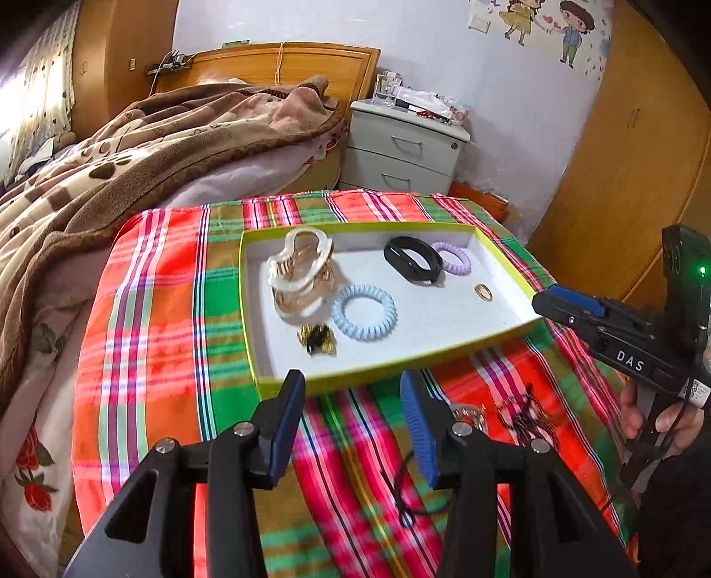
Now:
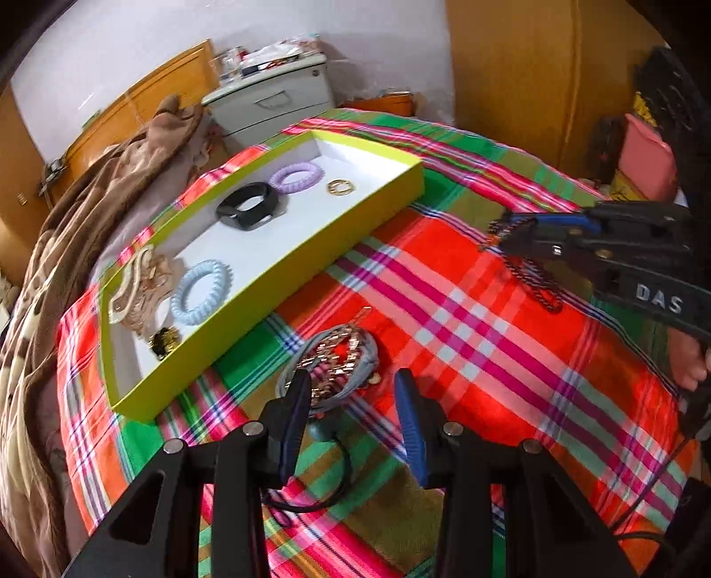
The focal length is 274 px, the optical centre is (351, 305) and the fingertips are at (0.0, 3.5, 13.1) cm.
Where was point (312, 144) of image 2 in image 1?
[467, 236]
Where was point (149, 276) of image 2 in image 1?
[324, 267]
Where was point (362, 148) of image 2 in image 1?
[507, 271]
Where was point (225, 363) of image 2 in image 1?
[380, 389]
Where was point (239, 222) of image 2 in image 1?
[412, 272]
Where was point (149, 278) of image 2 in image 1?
[324, 269]
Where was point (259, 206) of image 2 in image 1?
[430, 272]
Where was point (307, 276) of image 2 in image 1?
[459, 356]
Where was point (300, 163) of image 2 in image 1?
[455, 247]
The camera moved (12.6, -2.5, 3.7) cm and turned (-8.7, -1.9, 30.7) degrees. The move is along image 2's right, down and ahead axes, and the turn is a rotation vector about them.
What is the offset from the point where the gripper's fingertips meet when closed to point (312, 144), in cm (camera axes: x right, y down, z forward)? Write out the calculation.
Match in image 1: (467, 236)
Lens distortion: too large to triangulate
Depth ≈ 26.2 cm
Right of the camera ≈ -4.3 cm
Down from the camera ≈ -17.7 cm
From the fingertips = (right, down, depth) − fingertips = (-4.3, -17.7, 26.2) − (0.0, 3.5, 13.1) = (-4.3, -21.2, 13.1) cm
Between the fingers? no
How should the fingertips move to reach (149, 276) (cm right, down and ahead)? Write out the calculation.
Match in image 1: (324, 267)
Lens distortion: too large to triangulate
Depth ≈ 17.8 cm
Right of the camera ≈ -16.4 cm
Down from the camera ≈ -2.4 cm
From the fingertips = (right, down, depth) − fingertips = (-16.4, -2.4, 17.8) − (0.0, 3.5, 13.1) = (-16.4, -5.9, 4.7) cm
Between the fingers? no
